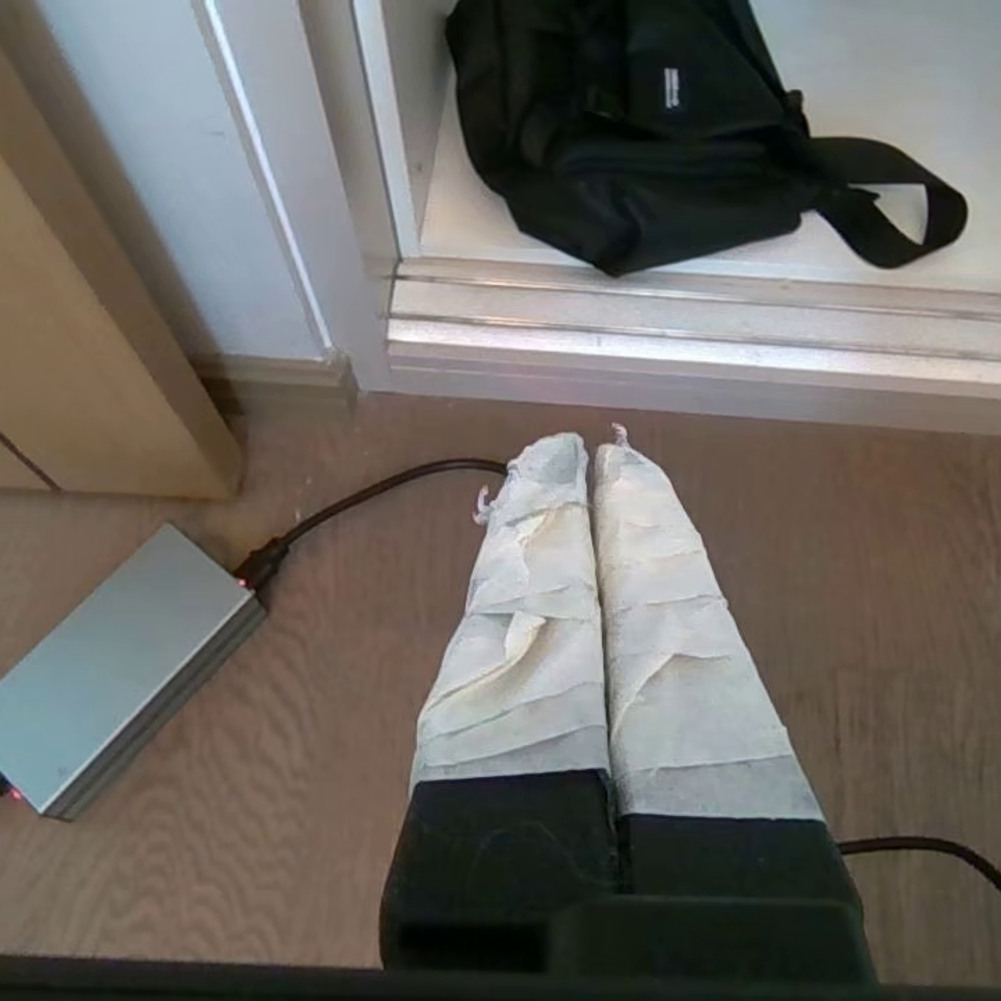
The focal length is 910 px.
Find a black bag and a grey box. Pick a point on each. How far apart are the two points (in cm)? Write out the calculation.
Black bag: pixel (648, 155), depth ≈ 73.7 cm
Grey box: pixel (98, 686), depth ≈ 67.9 cm
Gap across the image ≈ 60.0 cm
Depth gap = 73.7 - 67.9 = 5.8 cm
Total distance = √(gap across the image² + depth gap²) = √(60.0² + 5.8²) = 60.3 cm
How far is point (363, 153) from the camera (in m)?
0.660
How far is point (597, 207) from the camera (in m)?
0.727
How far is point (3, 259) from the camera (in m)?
0.488
